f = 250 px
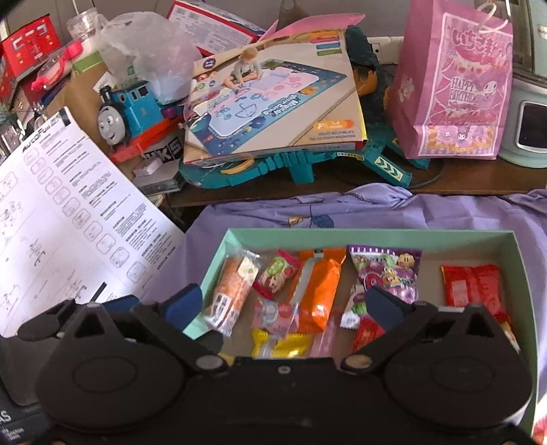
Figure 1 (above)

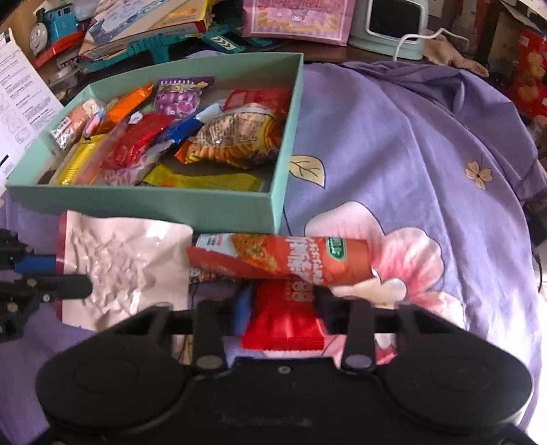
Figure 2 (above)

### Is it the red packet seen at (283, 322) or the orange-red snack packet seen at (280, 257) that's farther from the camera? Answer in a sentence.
The orange-red snack packet sits farther back.

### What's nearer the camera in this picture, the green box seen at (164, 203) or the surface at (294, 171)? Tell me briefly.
Looks like the green box seen at (164, 203).

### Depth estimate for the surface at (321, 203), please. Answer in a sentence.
Its depth is about 20.9 centimeters.

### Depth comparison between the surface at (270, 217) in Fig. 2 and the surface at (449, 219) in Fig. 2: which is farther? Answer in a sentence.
It would be the surface at (449, 219) in Fig. 2.

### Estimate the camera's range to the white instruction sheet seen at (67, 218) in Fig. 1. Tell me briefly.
Close to 38.6 centimeters.

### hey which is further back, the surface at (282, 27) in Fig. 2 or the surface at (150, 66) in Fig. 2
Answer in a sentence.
The farther one is the surface at (282, 27) in Fig. 2.

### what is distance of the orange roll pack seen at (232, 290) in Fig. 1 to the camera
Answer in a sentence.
The orange roll pack seen at (232, 290) in Fig. 1 sits about 29.3 centimeters away.

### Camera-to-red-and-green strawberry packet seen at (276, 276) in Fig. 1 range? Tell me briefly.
Estimated at 32.0 centimeters.

